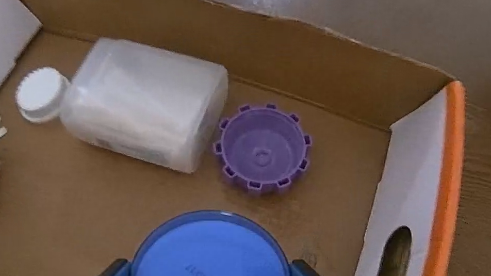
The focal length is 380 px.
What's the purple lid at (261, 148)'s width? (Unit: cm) 5.3cm
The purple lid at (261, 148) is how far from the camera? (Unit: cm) 21.2cm
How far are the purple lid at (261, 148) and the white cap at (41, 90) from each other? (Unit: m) 0.155m
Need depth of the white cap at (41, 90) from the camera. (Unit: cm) 24.3cm
